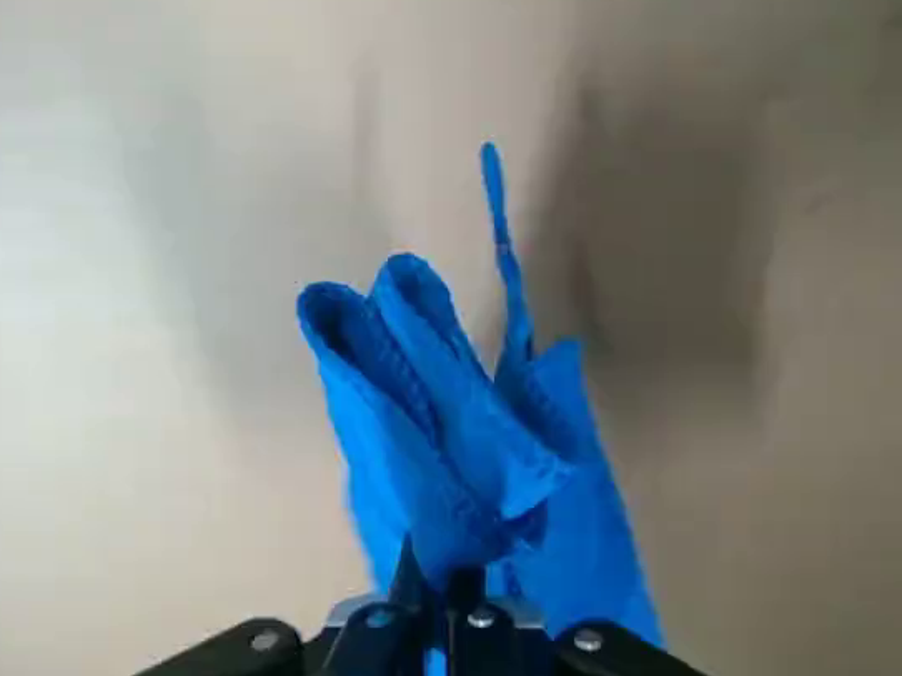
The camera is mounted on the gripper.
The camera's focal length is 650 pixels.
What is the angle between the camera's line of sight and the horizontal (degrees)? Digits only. 65
